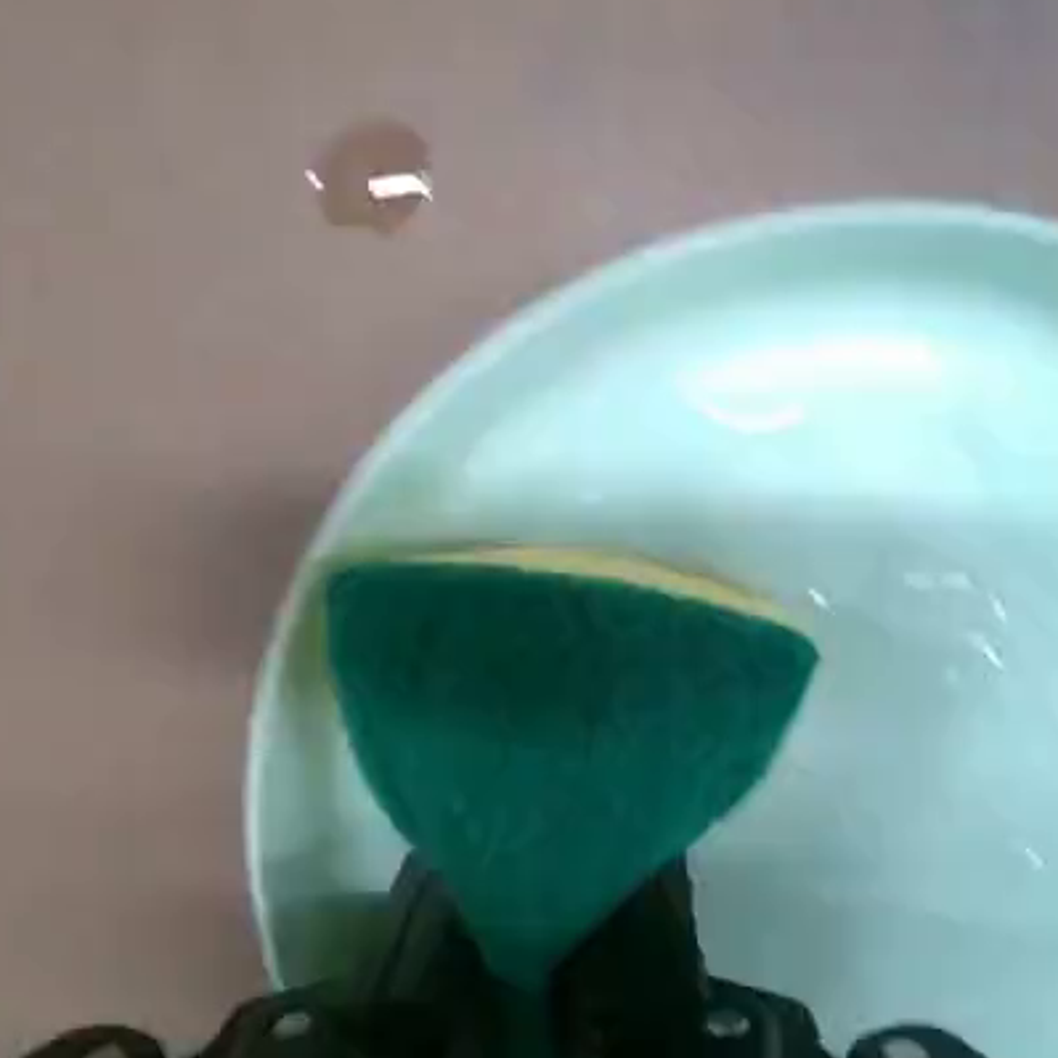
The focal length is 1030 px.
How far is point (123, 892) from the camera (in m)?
0.178
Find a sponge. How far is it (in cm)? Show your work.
Pixel: (558, 711)
Edges: (419, 554), (688, 844)
Size in the image = √((688 - 419)² + (844 - 554)²) = 396 px
Actual size ≈ 4.7 cm
Distance = focal length × actual size / size in the image = 1030 × 4.7 / 396 = 12.2 cm
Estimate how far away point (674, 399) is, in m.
0.156
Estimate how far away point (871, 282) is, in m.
0.148
